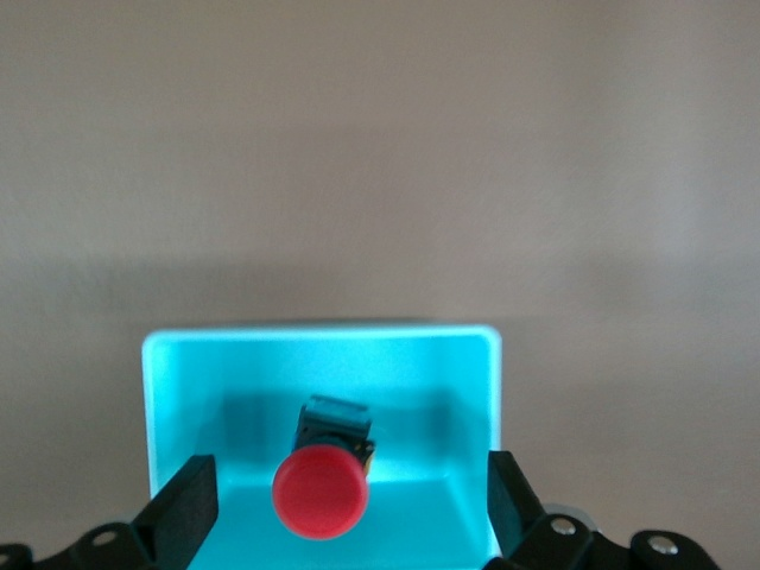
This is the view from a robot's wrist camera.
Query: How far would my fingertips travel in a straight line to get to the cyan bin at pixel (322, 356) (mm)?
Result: It's 95mm.
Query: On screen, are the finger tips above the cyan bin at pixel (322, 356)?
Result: No.
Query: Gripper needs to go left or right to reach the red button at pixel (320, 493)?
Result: The red button at pixel (320, 493)? left.
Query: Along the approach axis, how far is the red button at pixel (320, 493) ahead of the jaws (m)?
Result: It's 0.011m.
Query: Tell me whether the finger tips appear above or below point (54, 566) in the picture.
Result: In the picture, the finger tips are above point (54, 566).
